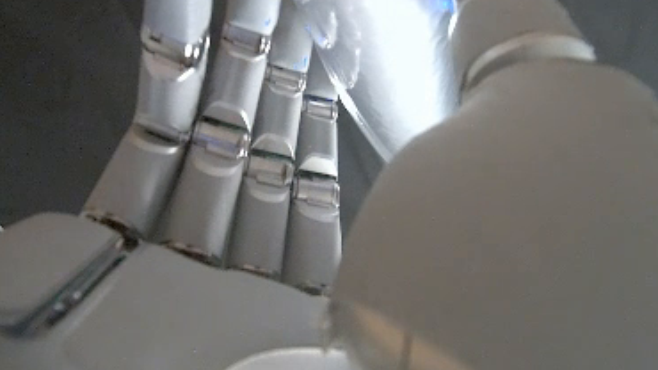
**How far does the point at column 118, row 82 lie from the point of view of this shot in cm? A rough figure will do. Format: JSON**
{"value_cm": 50}

**Would you say the point at column 614, row 41 lies more than 100 cm from where the camera is? Format: JSON**
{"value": false}

**Less than 20 cm between the lens and the point at column 73, row 27? Format: JSON**
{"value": false}

**What depth does the camera see the point at column 80, row 84 at in cm? A rough figure will do. Format: JSON**
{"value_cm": 48}

